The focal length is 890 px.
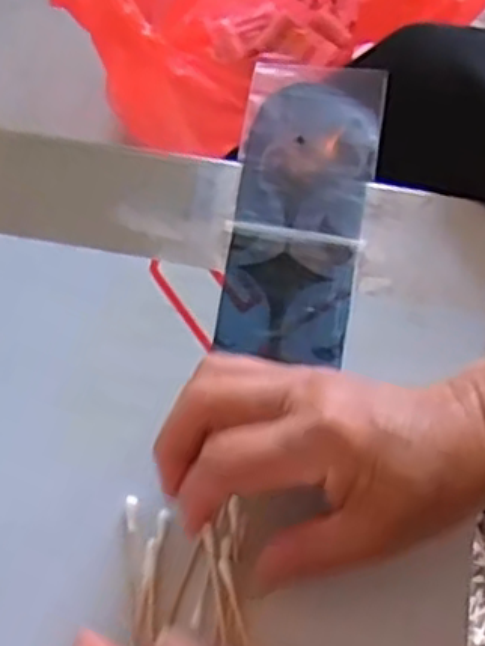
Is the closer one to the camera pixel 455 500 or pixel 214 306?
pixel 455 500

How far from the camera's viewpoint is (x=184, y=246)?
0.43 meters

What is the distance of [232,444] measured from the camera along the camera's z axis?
339mm

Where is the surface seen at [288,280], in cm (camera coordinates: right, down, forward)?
(2.2, -2.0, 42.2)

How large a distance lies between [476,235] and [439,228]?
1.9cm

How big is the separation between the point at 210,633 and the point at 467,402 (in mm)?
140

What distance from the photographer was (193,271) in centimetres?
42.3

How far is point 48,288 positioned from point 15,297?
1.6 centimetres

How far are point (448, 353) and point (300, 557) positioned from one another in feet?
0.41

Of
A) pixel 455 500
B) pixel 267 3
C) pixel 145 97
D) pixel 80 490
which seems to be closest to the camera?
pixel 455 500

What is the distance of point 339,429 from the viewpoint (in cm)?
33.1

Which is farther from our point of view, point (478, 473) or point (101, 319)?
point (101, 319)

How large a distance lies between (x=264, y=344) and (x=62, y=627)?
14.9 centimetres

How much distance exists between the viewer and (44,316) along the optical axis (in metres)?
0.41

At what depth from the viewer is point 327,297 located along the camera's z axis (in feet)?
1.38

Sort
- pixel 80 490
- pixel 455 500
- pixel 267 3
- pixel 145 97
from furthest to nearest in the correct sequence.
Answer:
1. pixel 267 3
2. pixel 145 97
3. pixel 80 490
4. pixel 455 500

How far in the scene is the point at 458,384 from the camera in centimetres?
37.0

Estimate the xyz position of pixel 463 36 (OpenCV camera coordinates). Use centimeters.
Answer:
(11.1, -14.4, 44.3)

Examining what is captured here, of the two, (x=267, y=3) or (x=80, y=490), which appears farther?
(x=267, y=3)

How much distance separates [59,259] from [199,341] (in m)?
0.08

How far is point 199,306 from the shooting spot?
418 millimetres

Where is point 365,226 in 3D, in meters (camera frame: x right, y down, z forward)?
(0.059, -0.047, 0.426)

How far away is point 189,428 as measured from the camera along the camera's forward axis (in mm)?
350
